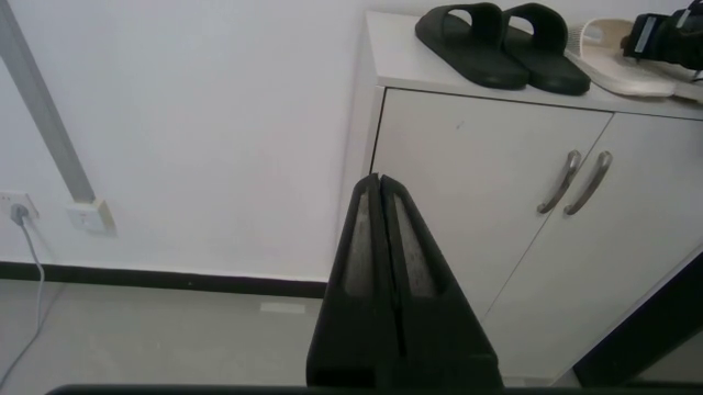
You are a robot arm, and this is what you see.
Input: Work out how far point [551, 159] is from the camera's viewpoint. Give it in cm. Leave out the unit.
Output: 33.9
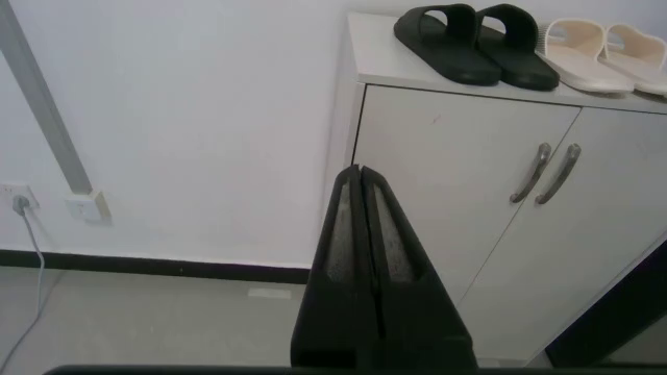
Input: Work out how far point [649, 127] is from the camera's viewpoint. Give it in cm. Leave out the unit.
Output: 32.8
